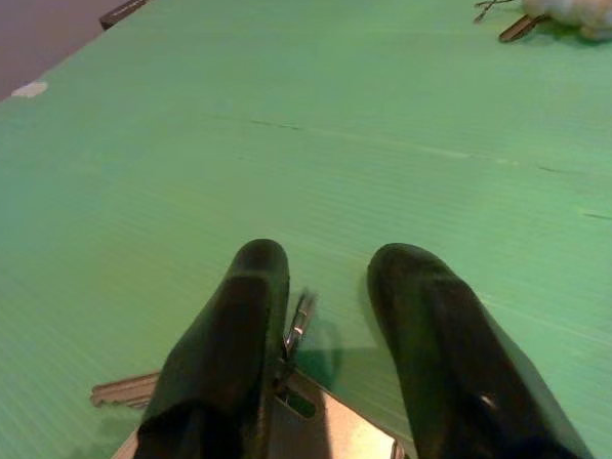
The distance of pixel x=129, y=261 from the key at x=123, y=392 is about 2.2 inches.
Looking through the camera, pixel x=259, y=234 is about 5.8 inches away.
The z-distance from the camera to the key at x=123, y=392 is 4.6 inches.
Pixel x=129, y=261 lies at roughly 6.2 inches from the camera.
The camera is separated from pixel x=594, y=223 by 4.6 inches.
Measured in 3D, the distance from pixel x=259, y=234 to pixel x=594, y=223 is 4.0 inches.
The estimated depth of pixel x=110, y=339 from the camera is 5.3 inches.
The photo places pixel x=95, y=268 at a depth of 6.3 inches.
